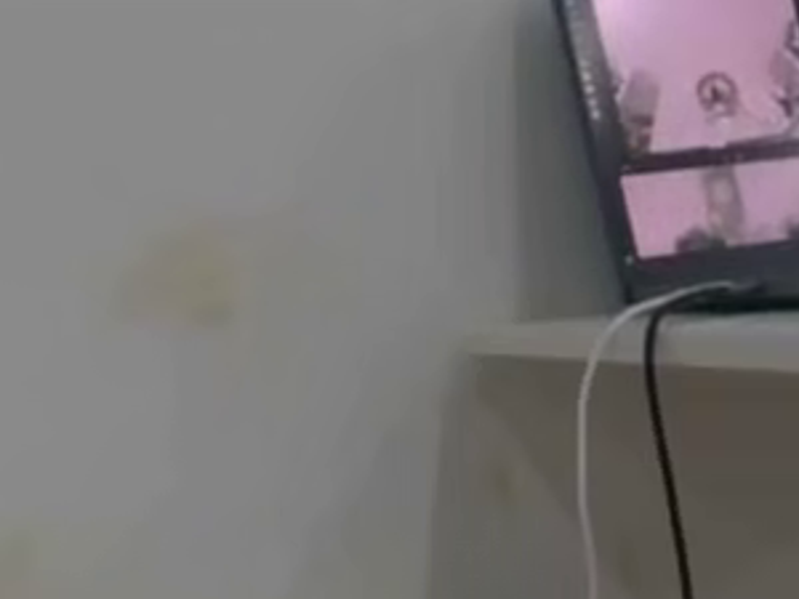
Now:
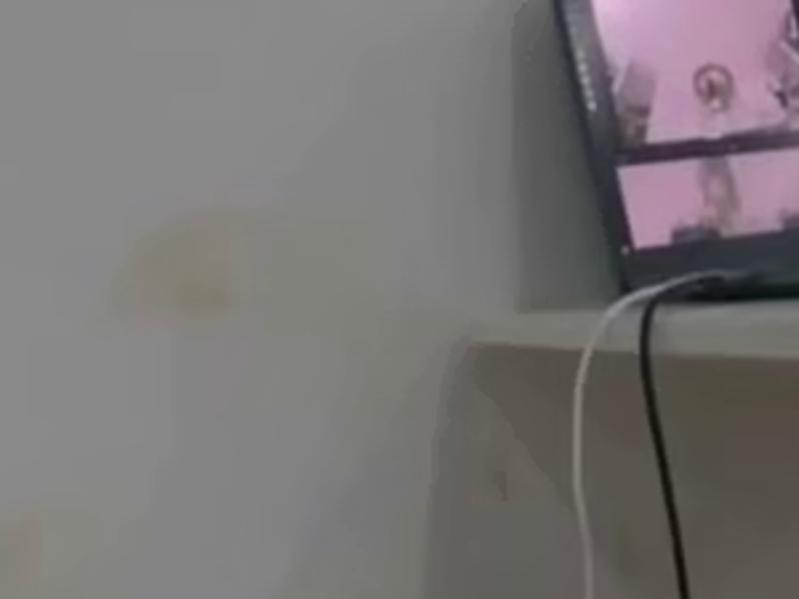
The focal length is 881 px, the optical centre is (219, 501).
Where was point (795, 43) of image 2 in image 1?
[798, 52]
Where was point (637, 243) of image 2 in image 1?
[642, 253]
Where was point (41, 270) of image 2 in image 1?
[43, 279]
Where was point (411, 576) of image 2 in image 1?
[414, 586]
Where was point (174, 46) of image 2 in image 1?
[176, 55]
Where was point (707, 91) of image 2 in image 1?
[710, 100]
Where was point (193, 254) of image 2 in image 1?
[195, 263]
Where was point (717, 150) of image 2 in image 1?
[722, 159]
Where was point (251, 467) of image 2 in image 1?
[253, 476]
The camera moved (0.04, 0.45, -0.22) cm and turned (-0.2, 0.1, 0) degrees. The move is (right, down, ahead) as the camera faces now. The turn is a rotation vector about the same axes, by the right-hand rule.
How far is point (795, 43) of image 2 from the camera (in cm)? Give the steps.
In image 1: (798, 52)
Lens distortion: too large to triangulate
Depth ≈ 62.4 cm
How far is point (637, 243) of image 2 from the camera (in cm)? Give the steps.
In image 1: (642, 253)
Lens distortion: small
Corrected for the turn = (642, 253) rotated by (0.2, -0.1, 0) degrees = (641, 250)
Shift in y = 250 − 243 = 7 px, too small to triangulate
Depth ≈ 58.6 cm
